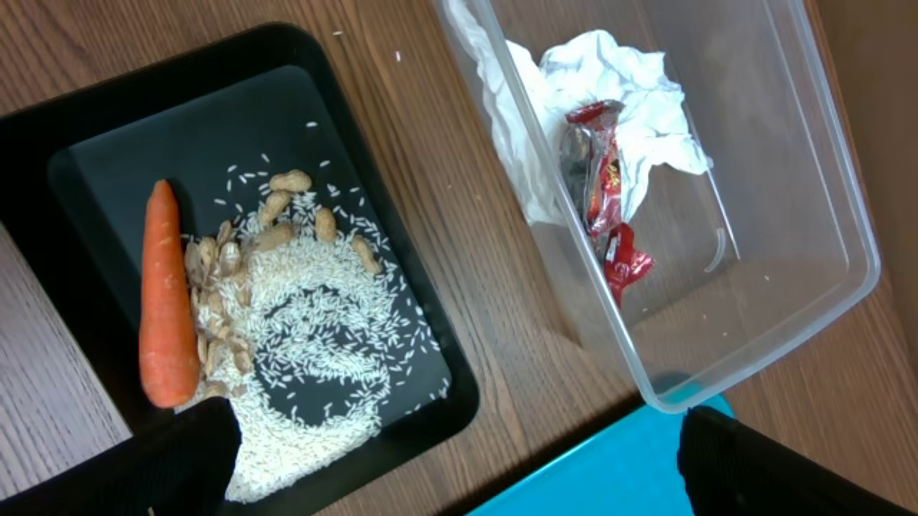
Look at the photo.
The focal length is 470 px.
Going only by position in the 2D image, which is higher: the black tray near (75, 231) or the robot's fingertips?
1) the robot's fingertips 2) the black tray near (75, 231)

2

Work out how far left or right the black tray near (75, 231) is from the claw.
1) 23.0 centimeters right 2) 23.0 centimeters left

2

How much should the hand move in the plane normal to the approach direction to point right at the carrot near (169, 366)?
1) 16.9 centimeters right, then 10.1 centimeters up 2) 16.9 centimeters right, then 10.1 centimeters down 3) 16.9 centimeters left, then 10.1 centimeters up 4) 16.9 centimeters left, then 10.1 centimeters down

4

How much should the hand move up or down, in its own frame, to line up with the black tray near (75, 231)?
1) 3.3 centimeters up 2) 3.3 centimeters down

2

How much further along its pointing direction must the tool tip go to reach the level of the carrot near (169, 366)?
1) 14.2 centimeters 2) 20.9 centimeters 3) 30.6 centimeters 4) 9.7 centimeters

1

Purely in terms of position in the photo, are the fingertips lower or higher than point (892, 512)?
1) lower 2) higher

2

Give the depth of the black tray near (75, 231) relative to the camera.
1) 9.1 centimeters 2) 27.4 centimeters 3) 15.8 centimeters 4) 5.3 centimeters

2

